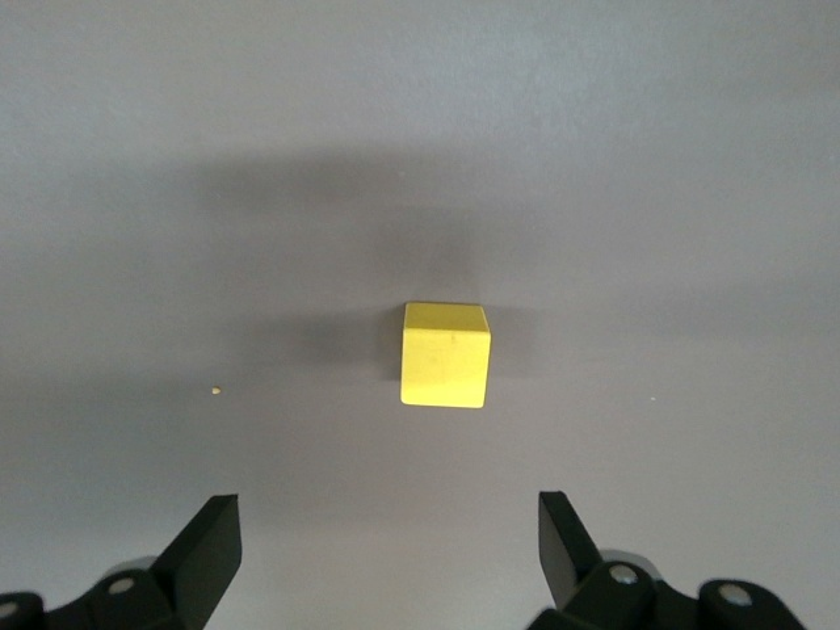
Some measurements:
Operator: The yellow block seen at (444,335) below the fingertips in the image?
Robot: No.
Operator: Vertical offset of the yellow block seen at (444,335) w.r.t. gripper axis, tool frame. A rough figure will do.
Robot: Estimate: 4 centimetres up.
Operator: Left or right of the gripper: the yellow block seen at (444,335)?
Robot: Right, I think.
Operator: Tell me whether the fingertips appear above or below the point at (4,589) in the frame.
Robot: The fingertips appear above the point at (4,589) in the frame.
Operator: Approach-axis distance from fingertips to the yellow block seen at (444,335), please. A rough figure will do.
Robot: Around 12 centimetres to go.
